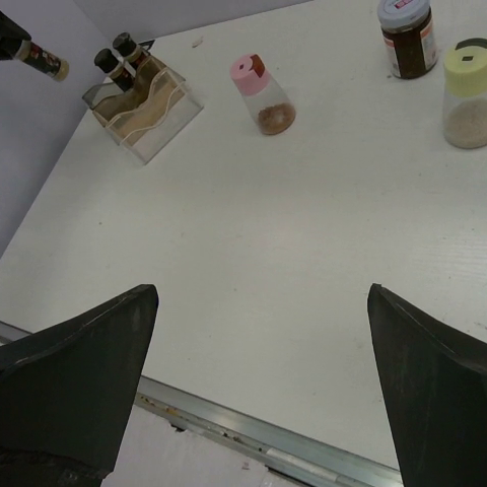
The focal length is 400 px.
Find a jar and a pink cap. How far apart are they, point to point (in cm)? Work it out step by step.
Jar: pixel (405, 19), depth ~ 46.7 cm
Pink cap: pixel (250, 75), depth ~ 52.5 cm
Difference in the image plane ~ 19.3 cm
Depth difference = 52.5 - 46.7 = 5.8 cm
Straight-line distance = sqrt(difference in the image plane**2 + depth difference**2) = sqrt(19.3**2 + 5.8**2) = 20.2 cm
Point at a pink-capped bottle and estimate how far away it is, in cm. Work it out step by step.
Position in the image: (272, 111)
Opposite edges: (238, 60), (284, 129)
Size in the image = sqrt((284 - 238)**2 + (129 - 60)**2) = 83 px
Actual size ~ 11.5 cm
Distance = focal length * actual size / size in the image = 400 * 11.5 / 83 = 55.4 cm
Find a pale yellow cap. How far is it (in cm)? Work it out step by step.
Position in the image: (471, 61)
Opposite edges: (469, 39), (471, 96)
Size in the image = sqrt((471 - 469)**2 + (96 - 39)**2) = 57 px
Actual size ~ 5.5 cm
Distance = focal length * actual size / size in the image = 400 * 5.5 / 57 = 38.6 cm
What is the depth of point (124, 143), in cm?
68.8
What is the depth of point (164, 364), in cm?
50.4
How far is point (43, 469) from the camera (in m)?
0.080
